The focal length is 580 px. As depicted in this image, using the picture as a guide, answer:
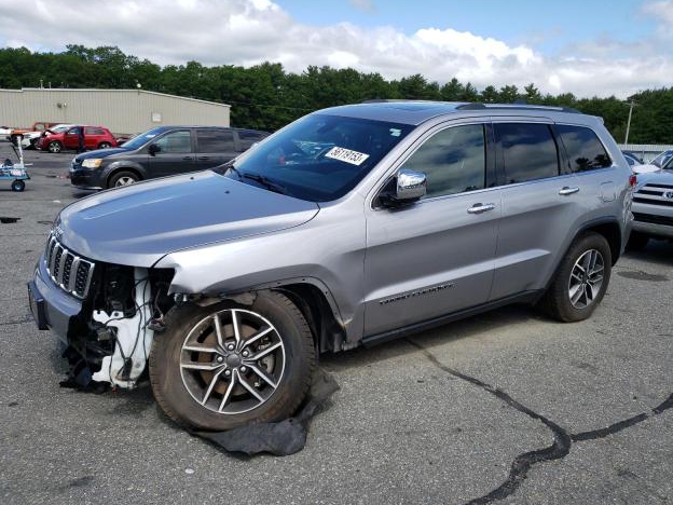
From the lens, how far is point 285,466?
9.46ft

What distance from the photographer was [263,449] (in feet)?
9.70

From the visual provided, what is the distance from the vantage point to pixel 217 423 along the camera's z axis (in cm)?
309

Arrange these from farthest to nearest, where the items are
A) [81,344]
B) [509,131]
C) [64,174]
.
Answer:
1. [64,174]
2. [509,131]
3. [81,344]

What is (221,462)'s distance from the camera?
290cm

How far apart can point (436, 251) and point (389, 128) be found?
36.1 inches

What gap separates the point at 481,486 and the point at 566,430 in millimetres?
859

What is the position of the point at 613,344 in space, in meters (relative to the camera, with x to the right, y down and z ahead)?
(2.29, 0.76, 4.79)

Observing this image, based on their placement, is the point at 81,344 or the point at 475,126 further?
the point at 475,126

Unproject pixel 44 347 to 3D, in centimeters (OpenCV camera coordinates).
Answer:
(-207, 68, 411)

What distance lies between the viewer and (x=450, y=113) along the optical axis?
13.6 feet

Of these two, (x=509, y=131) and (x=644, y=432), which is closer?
(x=644, y=432)

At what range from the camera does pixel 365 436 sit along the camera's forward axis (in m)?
3.20

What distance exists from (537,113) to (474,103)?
1.95 ft

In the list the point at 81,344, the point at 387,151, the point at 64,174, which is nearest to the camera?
the point at 81,344

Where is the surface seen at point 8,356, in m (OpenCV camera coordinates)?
(-2.24, 0.71, 3.96)

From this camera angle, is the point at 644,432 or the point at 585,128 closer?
the point at 644,432

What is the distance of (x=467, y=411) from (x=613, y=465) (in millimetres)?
830

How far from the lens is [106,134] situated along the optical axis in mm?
32807

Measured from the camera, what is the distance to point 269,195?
363cm

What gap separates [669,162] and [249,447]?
838cm

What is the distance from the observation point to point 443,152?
4.04 m

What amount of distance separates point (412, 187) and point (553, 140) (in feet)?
6.43
